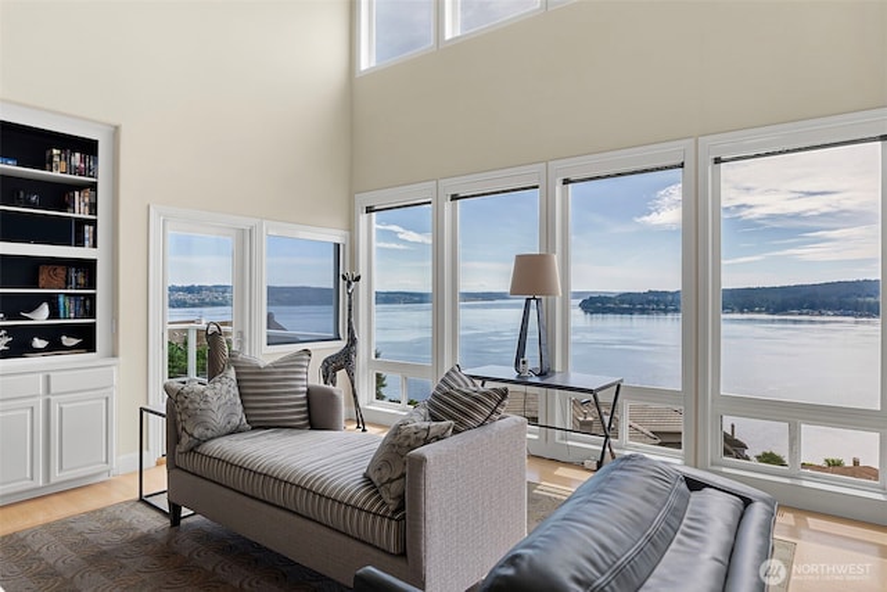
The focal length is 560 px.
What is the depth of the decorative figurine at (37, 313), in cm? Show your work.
Opposite edges: (23, 316), (48, 303)
Real size ≈ 19.2 cm
Size in the image = √((48 - 23)² + (316 - 303)²) = 28 px
Depth = focal length · real size / size in the image = 560 · 19.2 / 28 = 384.0 cm
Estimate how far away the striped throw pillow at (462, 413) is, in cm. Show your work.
Opposite edges: (426, 406), (505, 405)
Real size ≈ 35.0 cm
Size in the image = √((505 - 426)² + (406 - 405)²) = 79 px
Depth = focal length · real size / size in the image = 560 · 35.0 / 79 = 248.1 cm
